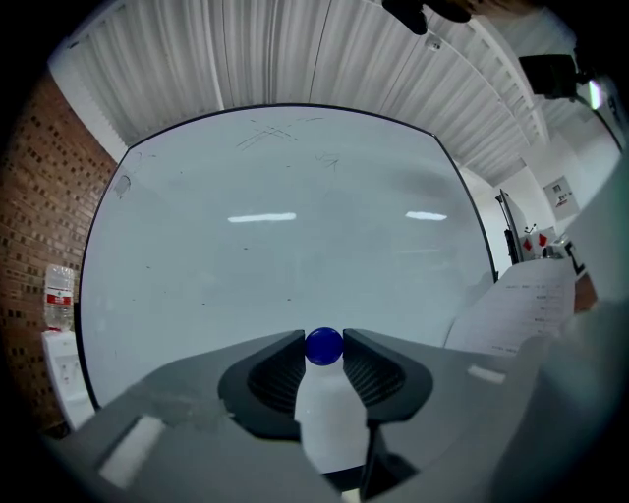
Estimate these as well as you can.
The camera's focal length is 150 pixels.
**What's the distance from my viewpoint to pixel (179, 233)? Round it.**
18 cm

**What's the distance from my viewpoint to pixel (257, 328)? Round it.**
17 cm

**What's the distance from my viewpoint to pixel (370, 202)? Round it.**
24 cm

**What's the distance from my viewpoint to pixel (197, 213)? Round it.**
19 cm

**What's the distance from my viewpoint to pixel (258, 301)? Round it.**
18 cm

**What's the distance from my viewpoint to pixel (295, 255)? Round it.**
20 cm

